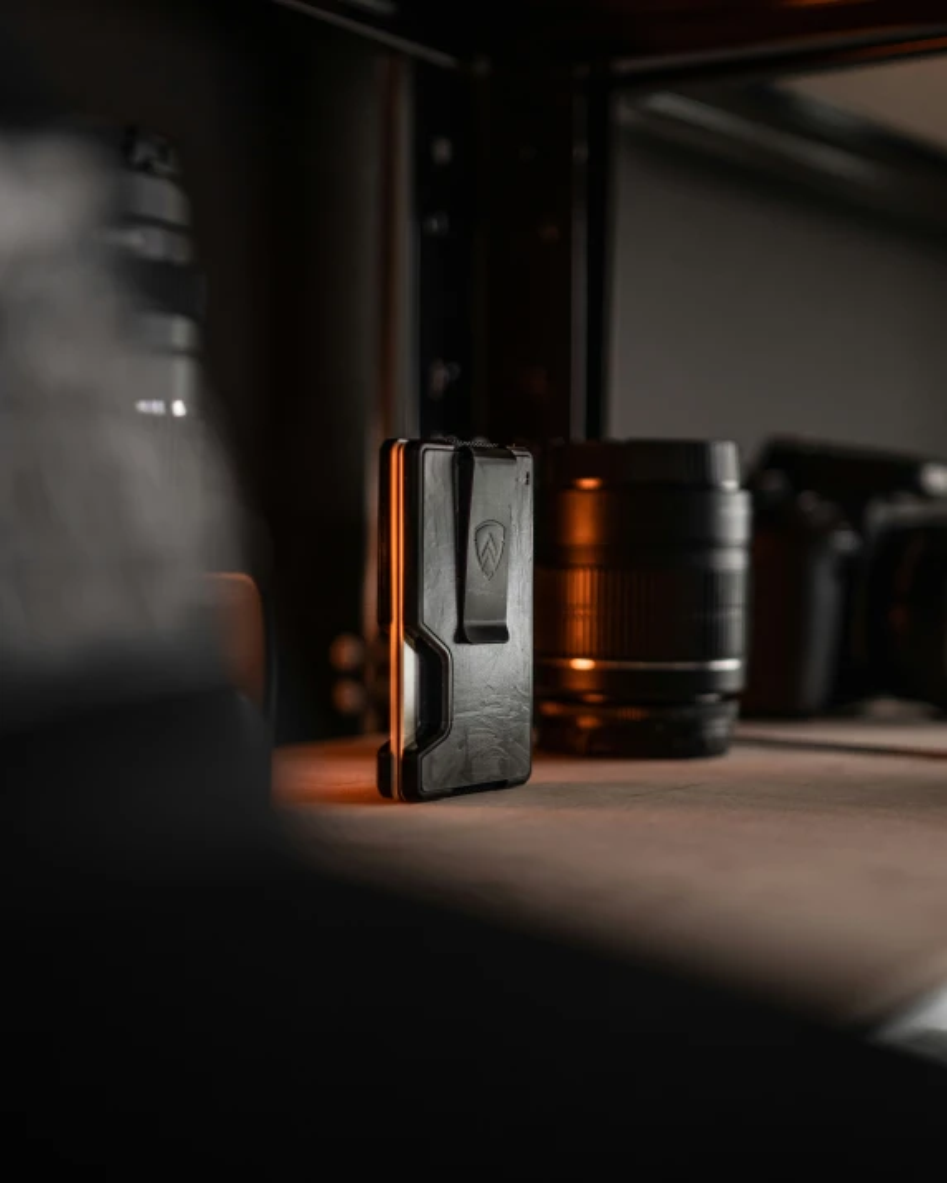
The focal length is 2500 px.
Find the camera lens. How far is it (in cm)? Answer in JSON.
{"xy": [641, 596], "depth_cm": 72.7}
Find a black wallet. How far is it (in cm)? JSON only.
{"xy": [457, 616], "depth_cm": 66.2}
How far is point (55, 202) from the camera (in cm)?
70.0
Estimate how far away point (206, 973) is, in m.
0.50
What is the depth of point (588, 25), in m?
0.79
